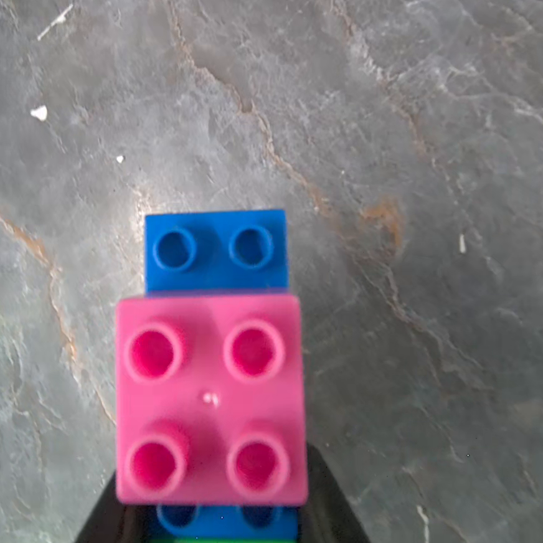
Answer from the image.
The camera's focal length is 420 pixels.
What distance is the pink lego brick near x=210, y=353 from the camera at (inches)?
2.8 inches.
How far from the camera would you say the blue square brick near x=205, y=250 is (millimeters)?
90 millimeters.
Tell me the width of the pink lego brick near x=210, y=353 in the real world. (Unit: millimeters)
31 millimeters.
